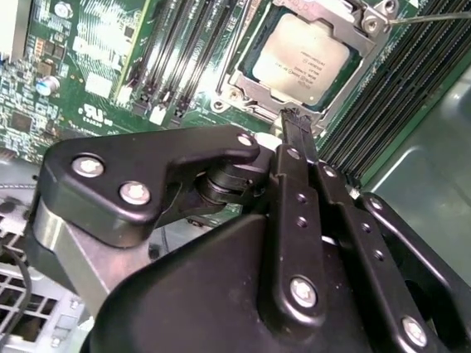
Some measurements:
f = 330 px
Would the chip @ 301,60 make it through a 9 cm-wide passage? Return a boolean.
true
